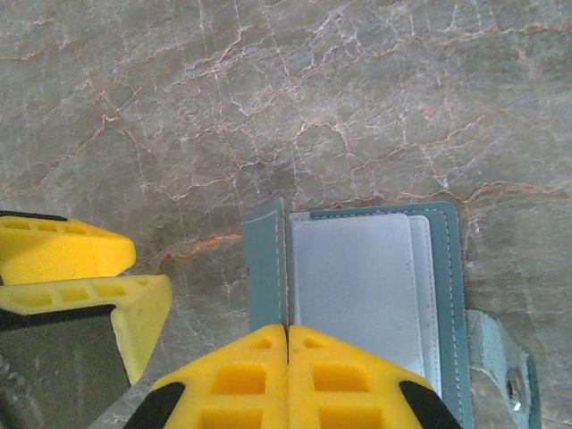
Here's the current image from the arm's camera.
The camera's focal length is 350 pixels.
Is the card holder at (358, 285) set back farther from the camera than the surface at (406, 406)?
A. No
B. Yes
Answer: B
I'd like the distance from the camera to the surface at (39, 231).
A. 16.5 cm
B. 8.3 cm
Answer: A
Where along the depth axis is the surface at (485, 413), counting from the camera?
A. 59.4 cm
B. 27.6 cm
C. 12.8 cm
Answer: C
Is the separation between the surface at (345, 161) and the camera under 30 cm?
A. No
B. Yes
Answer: B
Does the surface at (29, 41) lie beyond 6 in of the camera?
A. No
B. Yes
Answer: B
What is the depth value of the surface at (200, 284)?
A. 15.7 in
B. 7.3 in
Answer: B
